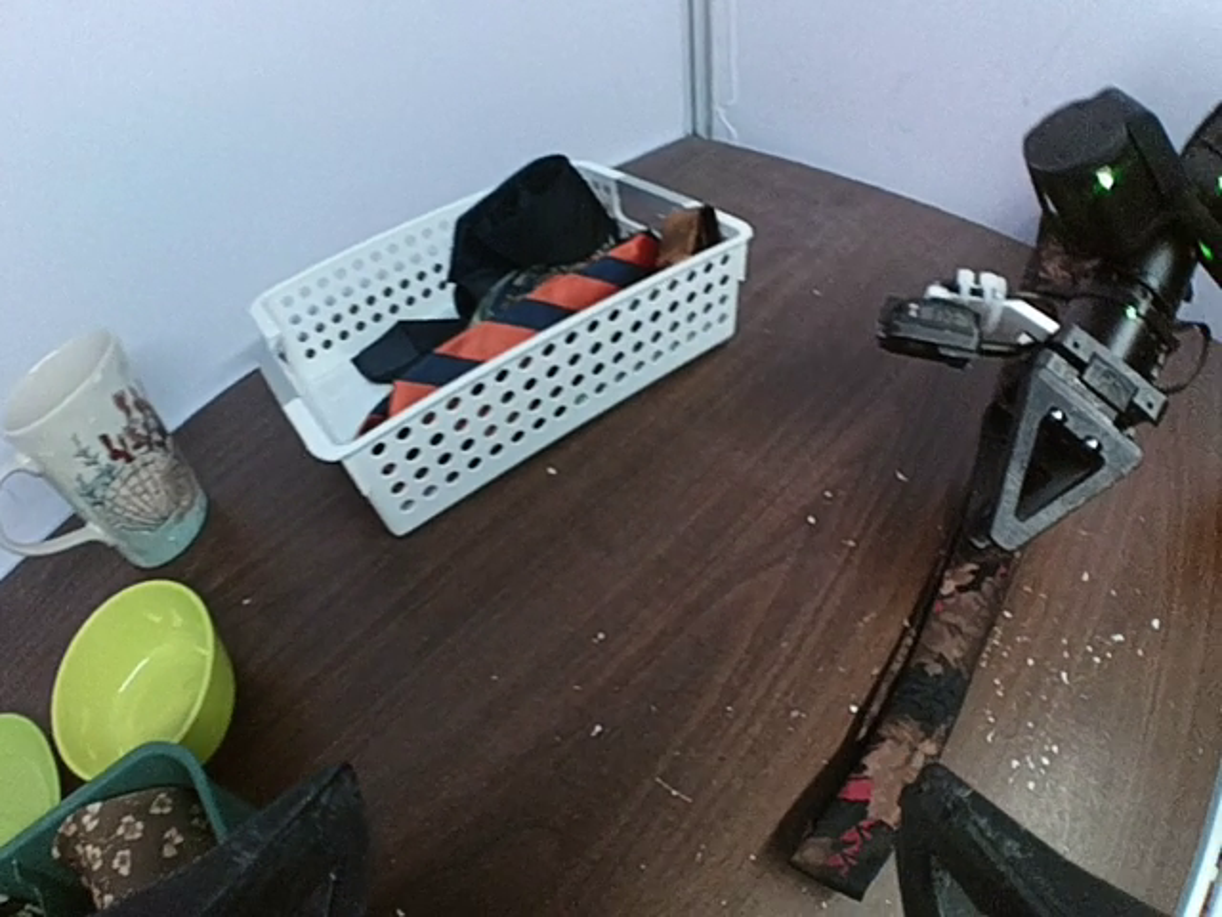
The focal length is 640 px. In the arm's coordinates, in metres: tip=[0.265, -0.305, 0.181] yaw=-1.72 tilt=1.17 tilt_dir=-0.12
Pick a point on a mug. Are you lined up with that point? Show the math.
Mug: at (83, 428)
Where the gripper would land if it went straight down: (665, 900)
Gap right in the image ≈ -0.303 m
Gap up in the image ≈ 0.172 m
Image right, in the arm's axes = (cos(yaw), sin(yaw)) = (cos(-1.72), sin(-1.72)) = (-0.149, -0.989)
Image up, in the arm's axes = (-sin(yaw), cos(yaw)) = (0.989, -0.149)
Move = gap right × image right + gap up × image up = -0.303 × (-0.149, -0.989) + 0.172 × (0.989, -0.149) = (0.215, 0.274) m
Target = tip + move = (0.265, -0.305) + (0.215, 0.274) = (0.480, -0.031) m
Distance to move = √(0.215² + 0.274²) = 0.348 m
Lined up (within 0.02 m)? 0.348 ≥ 0.02, so no
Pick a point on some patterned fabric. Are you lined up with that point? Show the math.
Patterned fabric: at (125, 841)
Where the gripper would land if it went straight down: (665, 900)
Gap right in the image ≈ -0.202 m
Gap up in the image ≈ -0.014 m, ignoring height (the point only appears above the landing spot because of the viewpoint)
Image right, in the arm's axes = (cos(yaw), sin(yaw)) = (cos(-1.72), sin(-1.72)) = (-0.149, -0.989)
Image up, in the arm's axes = (-sin(yaw), cos(yaw)) = (0.989, -0.149)
Move = gap right × image right + gap up × image up = -0.202 × (-0.149, -0.989) + (-0.014) × (0.989, -0.149) = (0.016, 0.202) m
Target = tip + move = (0.265, -0.305) + (0.016, 0.202) = (0.281, -0.103) m
Distance to move = √(0.016² + 0.202²) = 0.203 m
Lined up (within 0.02 m)? 0.203 ≥ 0.02, so no
